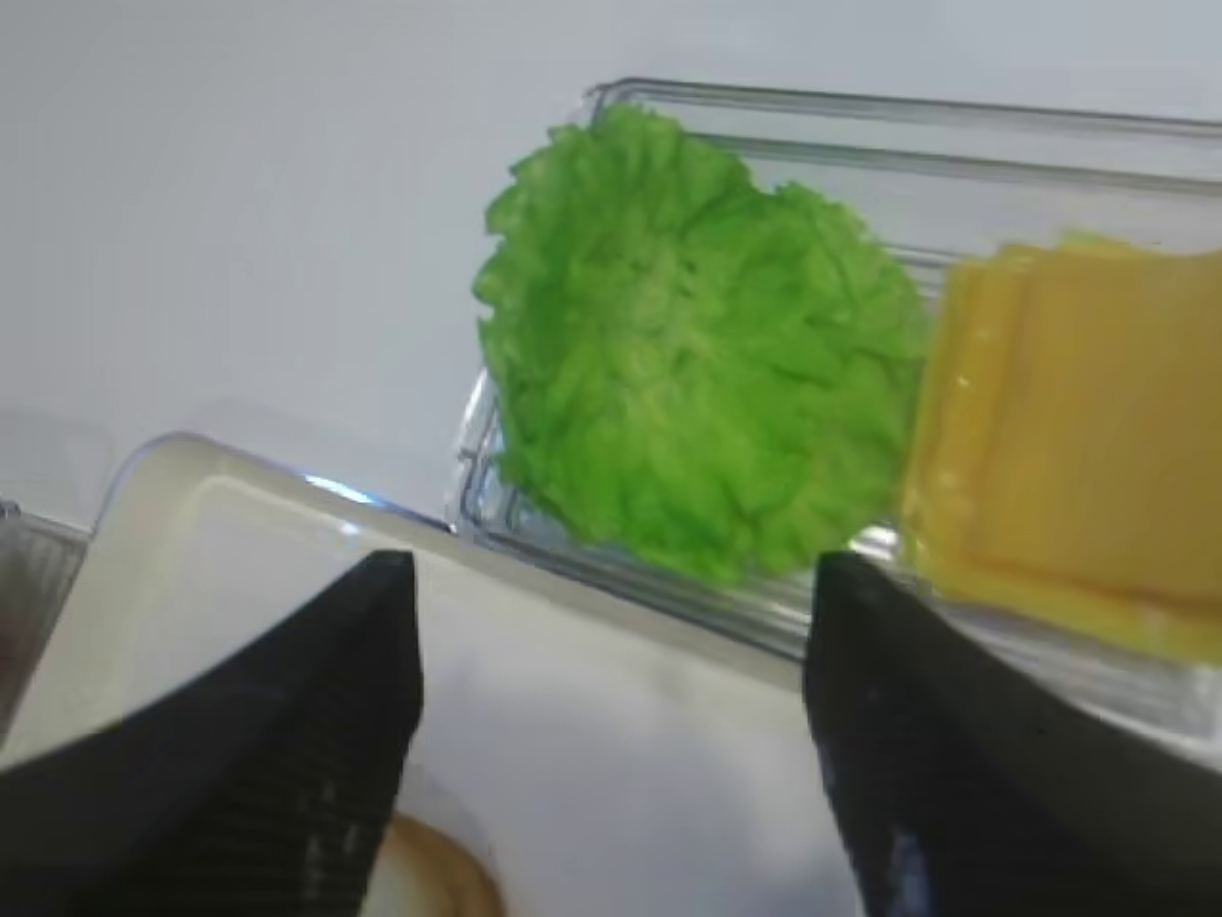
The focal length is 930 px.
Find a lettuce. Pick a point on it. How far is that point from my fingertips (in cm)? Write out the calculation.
Where the fingertips would meet: pixel (612, 620), depth ≈ 12.2 cm
Lettuce: pixel (701, 339), depth ≈ 26.3 cm
Forward = object depth − fingertip depth = 26.3 − 12.2 = 14.1 cm
Right of the fingertips ≈ 2.5 cm
Down from the fingertips ≈ -5.1 cm
Total distance = √(forward² + right² + down²) = √(14.1² + 2.5² + (-5.1)²) = 15.2 cm
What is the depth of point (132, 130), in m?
0.453
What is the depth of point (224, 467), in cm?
36.1
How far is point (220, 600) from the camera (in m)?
0.351
